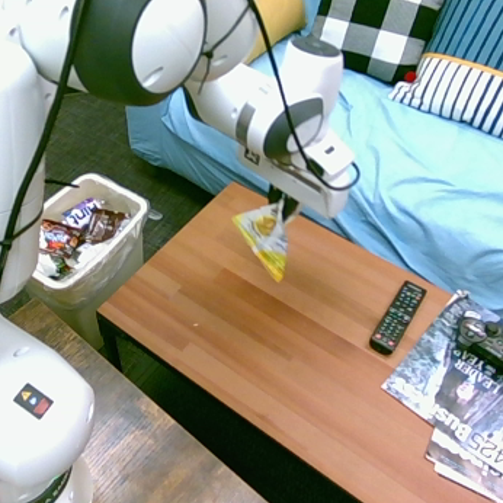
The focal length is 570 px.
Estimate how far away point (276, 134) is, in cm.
71.1
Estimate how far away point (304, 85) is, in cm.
72.4
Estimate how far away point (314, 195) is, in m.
0.868
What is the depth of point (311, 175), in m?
0.838
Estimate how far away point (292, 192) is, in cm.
90.2
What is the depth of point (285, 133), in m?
0.711
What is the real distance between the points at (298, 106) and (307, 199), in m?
0.212
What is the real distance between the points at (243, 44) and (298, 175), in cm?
38.9
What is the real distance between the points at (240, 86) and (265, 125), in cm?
6.7
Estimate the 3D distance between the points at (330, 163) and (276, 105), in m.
0.155
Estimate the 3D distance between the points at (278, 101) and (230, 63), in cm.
19.5
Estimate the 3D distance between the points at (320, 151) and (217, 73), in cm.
32.8
